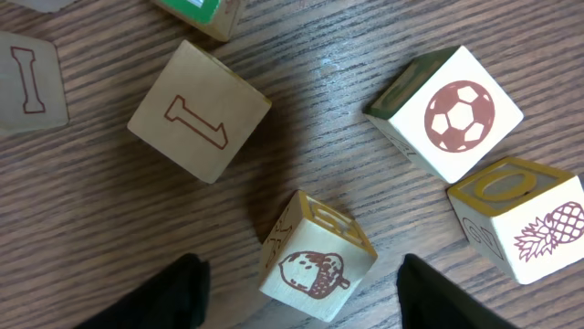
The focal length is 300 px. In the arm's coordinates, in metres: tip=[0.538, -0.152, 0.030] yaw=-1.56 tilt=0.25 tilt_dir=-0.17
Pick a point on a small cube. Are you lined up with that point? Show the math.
Small cube: at (517, 201)
Going straight down, the gripper lands at: (289, 267)
Gap right in the image ≈ 0.076 m
Gap up in the image ≈ 0.021 m
Image right, in the arm's axes = (cos(yaw), sin(yaw)) = (cos(-1.56), sin(-1.56)) = (0.011, -1.000)
Image up, in the arm's axes = (-sin(yaw), cos(yaw)) = (1.000, 0.011)
Move = gap right × image right + gap up × image up = 0.076 × (0.011, -1.000) + 0.021 × (1.000, 0.011) = (0.022, -0.076) m
Goal = tip + move = (0.538, -0.152) + (0.022, -0.076) = (0.560, -0.228) m
Distance to move = √(0.022² + (-0.076)²) = 0.079 m
Lined up (within 0.02 m)? 0.079 ≥ 0.02, so no
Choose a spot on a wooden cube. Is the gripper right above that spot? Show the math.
Wooden cube: at (444, 112)
Going straight down, the gripper lands at: (289, 267)
Gap right in the image ≈ 0.046 m
Gap up in the image ≈ 0.051 m
Image right, in the arm's axes = (cos(yaw), sin(yaw)) = (cos(-1.56), sin(-1.56)) = (0.011, -1.000)
Image up, in the arm's axes = (-sin(yaw), cos(yaw)) = (1.000, 0.011)
Move = gap right × image right + gap up × image up = 0.046 × (0.011, -1.000) + 0.051 × (1.000, 0.011) = (0.052, -0.045) m
Goal = tip + move = (0.538, -0.152) + (0.052, -0.045) = (0.590, -0.197) m
Distance to move = √(0.052² + (-0.045)²) = 0.069 m
Lined up (within 0.02 m)? 0.069 ≥ 0.02, so no
